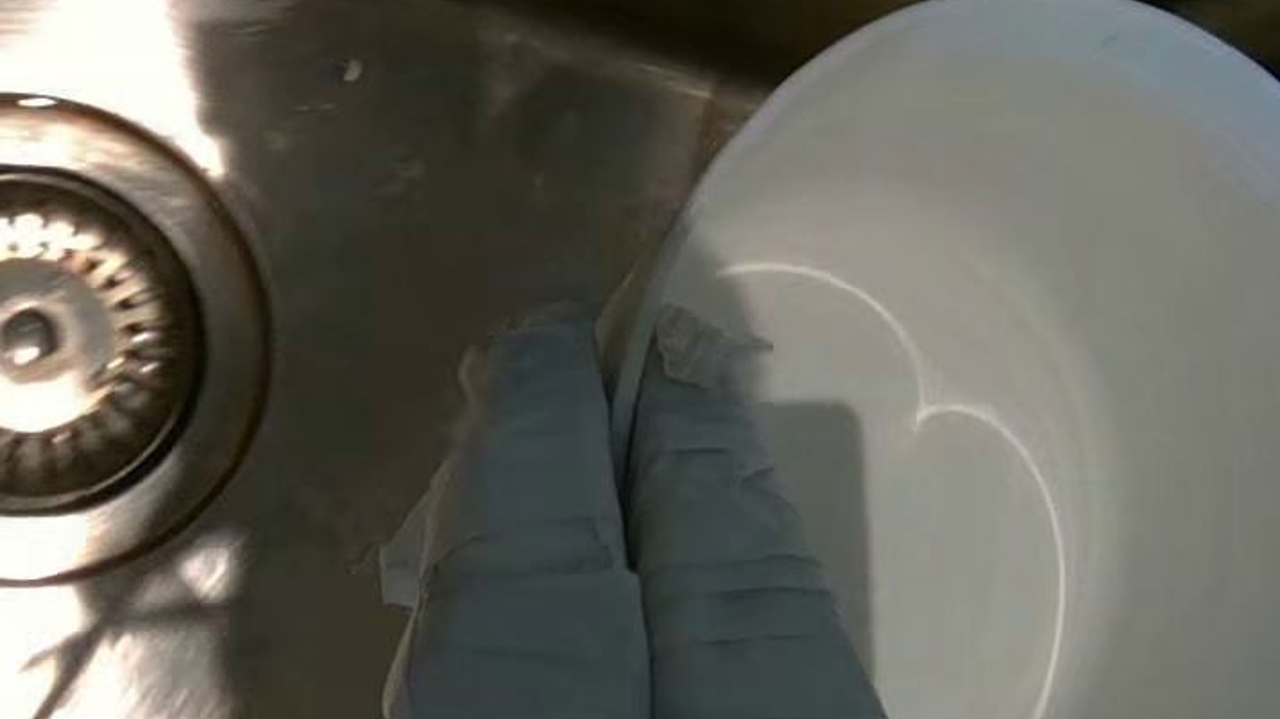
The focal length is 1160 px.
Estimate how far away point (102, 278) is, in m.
0.283
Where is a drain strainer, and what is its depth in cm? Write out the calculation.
Position in the image: (13, 303)
Edges: (9, 97), (9, 578)
Size in pixels = 578 - 97 = 481 px
Real size ~ 11.8 cm
Depth = focal length * real size / size in pixels = 1160 * 11.8 / 481 = 28.5 cm
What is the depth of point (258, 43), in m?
0.297
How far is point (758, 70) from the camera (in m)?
0.324
